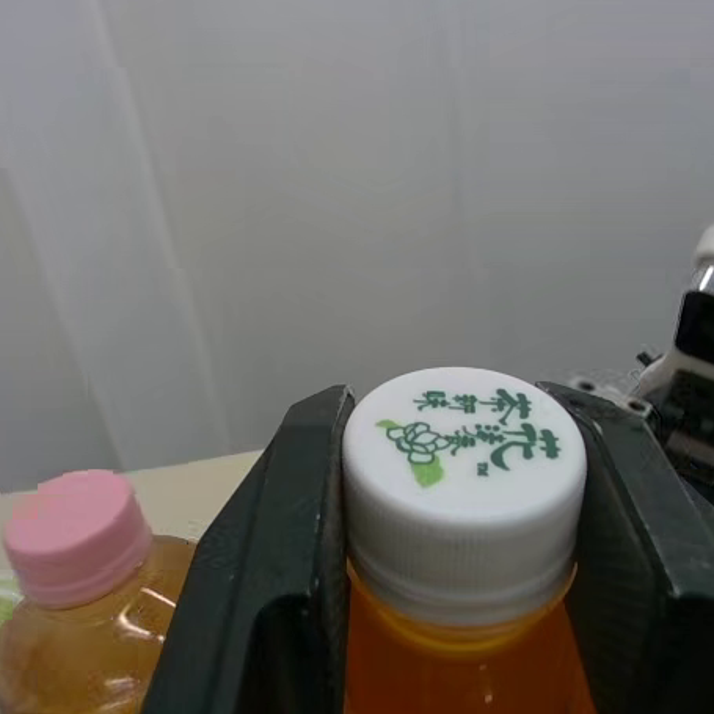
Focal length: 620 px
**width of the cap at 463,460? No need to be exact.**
Around 3 centimetres across.

